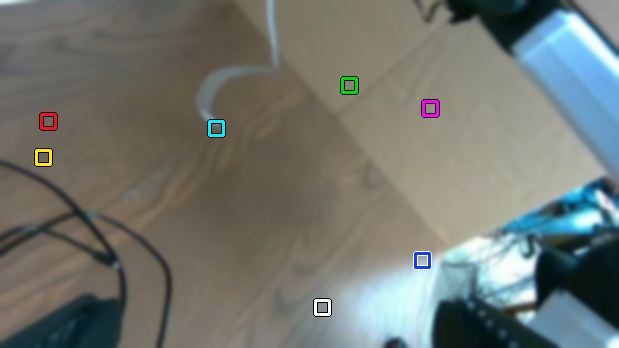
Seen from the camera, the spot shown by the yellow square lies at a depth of 453 mm.
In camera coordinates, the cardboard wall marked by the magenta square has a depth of 868 mm.
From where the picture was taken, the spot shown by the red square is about 477 mm away.
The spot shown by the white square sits 628 mm from the camera.
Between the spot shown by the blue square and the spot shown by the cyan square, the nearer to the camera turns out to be the spot shown by the cyan square.
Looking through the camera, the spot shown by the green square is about 909 mm away.
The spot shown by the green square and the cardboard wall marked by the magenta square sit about 175 mm from each other.
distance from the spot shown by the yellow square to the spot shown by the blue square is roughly 720 mm
